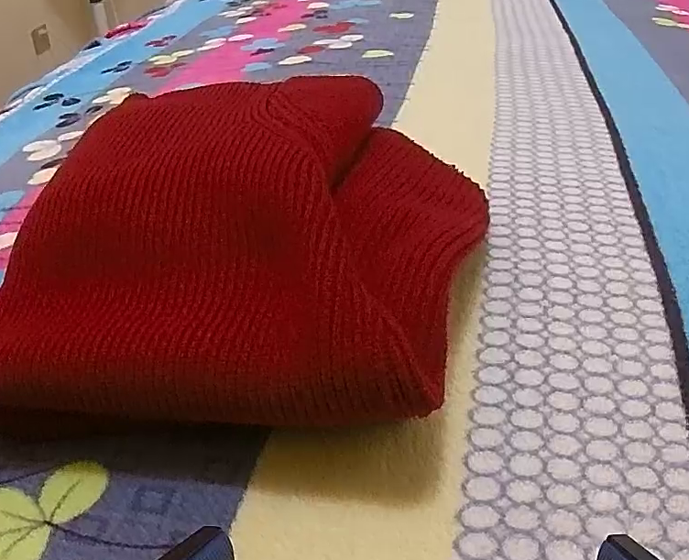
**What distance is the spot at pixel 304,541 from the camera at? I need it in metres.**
0.258 m.

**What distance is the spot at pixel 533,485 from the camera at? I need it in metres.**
0.269 m.

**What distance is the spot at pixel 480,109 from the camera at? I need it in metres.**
0.646 m.

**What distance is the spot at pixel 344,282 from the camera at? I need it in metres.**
0.281 m.

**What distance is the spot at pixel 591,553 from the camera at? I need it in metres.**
0.238 m.

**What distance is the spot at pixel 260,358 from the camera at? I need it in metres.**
0.273 m.

